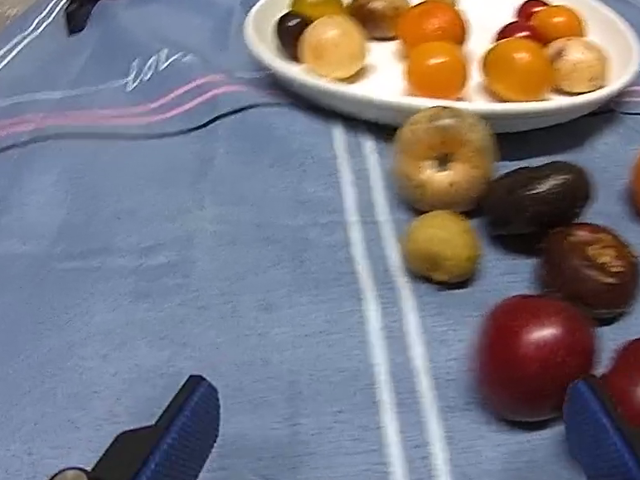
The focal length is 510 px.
If a divider is placed between the dark oval fruit near <589, 264> and the small yellow fruit near <442, 249>, on which side of it in the image does the dark oval fruit near <589, 264> end up, left or right?
right
To put a marker next to the dark oval fruit near <589, 264> on the side nearest the small yellow fruit near <442, 249>, should it go on the left or right of the dark oval fruit near <589, 264> in the photo?
left
